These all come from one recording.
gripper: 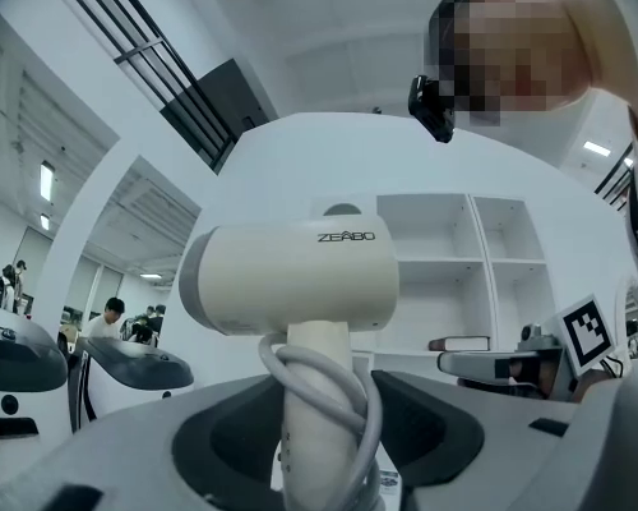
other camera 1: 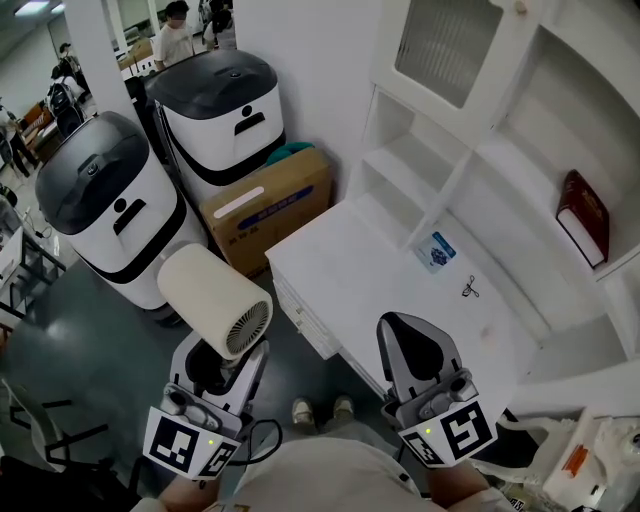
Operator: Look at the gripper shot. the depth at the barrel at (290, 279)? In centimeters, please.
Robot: I'd estimate 9.0cm.
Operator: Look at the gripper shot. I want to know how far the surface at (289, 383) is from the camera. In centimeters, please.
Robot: The surface at (289, 383) sits about 7.1cm away.
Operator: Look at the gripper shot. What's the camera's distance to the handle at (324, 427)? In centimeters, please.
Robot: Approximately 6.5cm.
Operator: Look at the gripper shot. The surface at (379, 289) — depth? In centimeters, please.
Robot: Estimated at 9.1cm.
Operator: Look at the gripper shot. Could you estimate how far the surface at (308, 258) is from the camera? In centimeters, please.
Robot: 9.3cm or so.
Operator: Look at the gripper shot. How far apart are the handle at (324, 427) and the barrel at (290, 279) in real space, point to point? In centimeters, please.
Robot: Around 7.0cm.
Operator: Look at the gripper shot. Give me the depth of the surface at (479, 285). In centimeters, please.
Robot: Roughly 57.2cm.
